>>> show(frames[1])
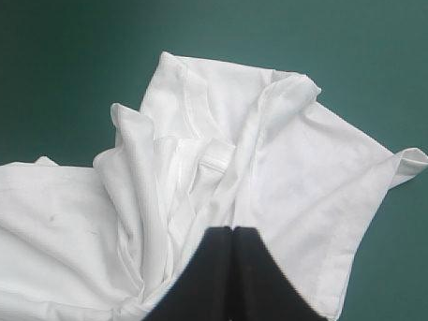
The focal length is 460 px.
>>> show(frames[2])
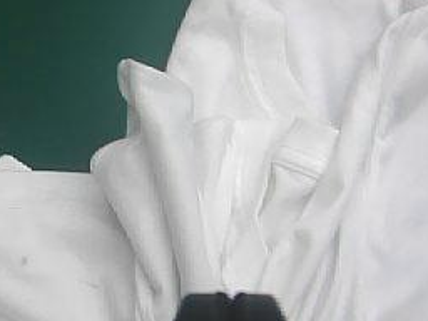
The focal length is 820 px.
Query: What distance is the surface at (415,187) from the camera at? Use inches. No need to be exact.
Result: Around 16 inches
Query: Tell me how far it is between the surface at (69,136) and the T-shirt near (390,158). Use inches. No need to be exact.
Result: Around 6 inches
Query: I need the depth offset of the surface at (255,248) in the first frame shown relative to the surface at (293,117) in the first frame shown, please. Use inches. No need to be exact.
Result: Around -13 inches
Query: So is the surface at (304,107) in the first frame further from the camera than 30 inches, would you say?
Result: No
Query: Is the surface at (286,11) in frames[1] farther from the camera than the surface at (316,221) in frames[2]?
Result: Yes
